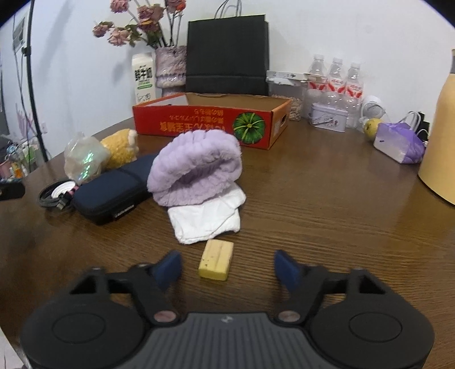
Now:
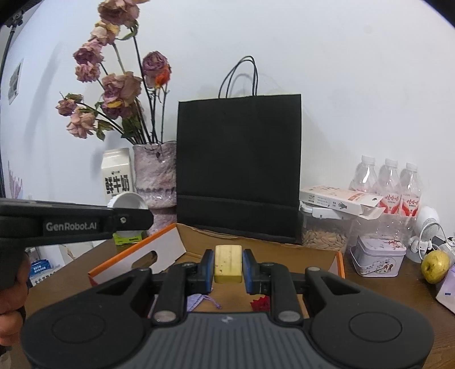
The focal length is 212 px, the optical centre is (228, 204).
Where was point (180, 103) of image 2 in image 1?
[189, 22]
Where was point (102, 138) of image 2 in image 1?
[133, 46]
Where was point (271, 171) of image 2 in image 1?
[246, 56]
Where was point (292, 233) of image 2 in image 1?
[261, 93]
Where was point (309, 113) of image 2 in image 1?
[277, 28]
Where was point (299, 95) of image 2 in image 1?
[264, 15]
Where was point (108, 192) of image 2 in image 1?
[136, 79]
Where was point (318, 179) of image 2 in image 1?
[284, 68]
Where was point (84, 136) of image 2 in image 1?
[120, 45]
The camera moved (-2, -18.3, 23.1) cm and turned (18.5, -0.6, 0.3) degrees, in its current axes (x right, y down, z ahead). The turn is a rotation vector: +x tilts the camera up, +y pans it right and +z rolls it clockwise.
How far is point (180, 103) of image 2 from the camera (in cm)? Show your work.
Match in image 1: (189, 22)
Lens distortion: too large to triangulate
Estimated depth ≈ 39.3 cm
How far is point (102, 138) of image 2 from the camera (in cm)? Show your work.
Match in image 1: (133, 46)
Lens distortion: too large to triangulate
Estimated depth ≈ 40.8 cm
